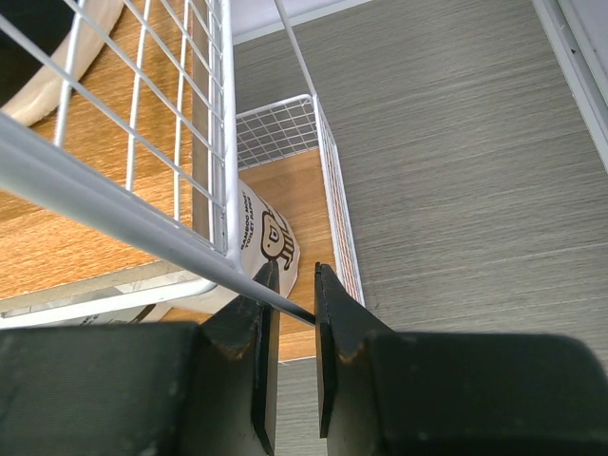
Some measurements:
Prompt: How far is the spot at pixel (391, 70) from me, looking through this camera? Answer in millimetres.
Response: I'd estimate 384 mm.

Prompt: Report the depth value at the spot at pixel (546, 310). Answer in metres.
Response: 0.272 m from the camera.

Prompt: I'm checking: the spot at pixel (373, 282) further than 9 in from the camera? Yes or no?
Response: yes

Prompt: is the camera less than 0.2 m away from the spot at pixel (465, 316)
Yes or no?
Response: no

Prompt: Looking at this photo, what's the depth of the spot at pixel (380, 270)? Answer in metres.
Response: Estimated at 0.317 m.

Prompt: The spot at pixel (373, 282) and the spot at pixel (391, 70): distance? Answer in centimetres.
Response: roughly 22.2 cm

